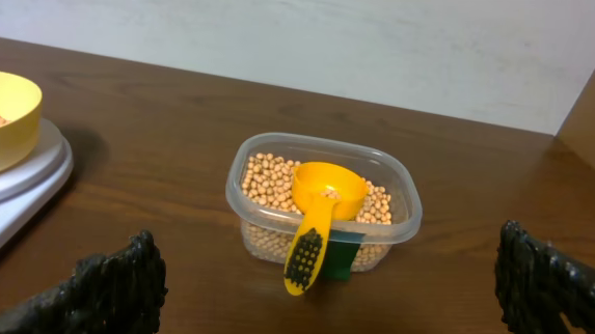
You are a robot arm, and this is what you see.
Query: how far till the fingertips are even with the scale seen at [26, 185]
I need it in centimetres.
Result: 15.5 centimetres
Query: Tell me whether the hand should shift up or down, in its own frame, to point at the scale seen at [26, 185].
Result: down
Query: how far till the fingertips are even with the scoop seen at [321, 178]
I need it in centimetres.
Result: 19.8 centimetres
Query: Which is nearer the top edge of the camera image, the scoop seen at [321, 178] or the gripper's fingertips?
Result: the scoop seen at [321, 178]
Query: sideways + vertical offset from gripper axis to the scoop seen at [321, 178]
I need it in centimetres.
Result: left: 0.2 centimetres, down: 8.6 centimetres
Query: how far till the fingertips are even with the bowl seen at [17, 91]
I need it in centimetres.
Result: 21.1 centimetres
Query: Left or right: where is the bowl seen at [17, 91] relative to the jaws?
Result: left
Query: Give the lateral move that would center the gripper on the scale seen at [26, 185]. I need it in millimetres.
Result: left: 236 millimetres
